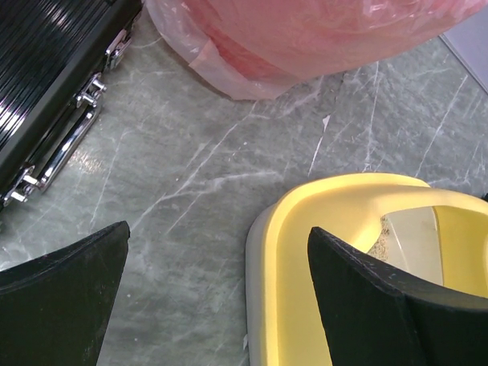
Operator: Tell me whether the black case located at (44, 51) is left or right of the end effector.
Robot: For the black case located at (44, 51), it's left.
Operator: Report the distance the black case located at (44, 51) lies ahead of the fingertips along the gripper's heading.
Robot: Close to 144 millimetres.
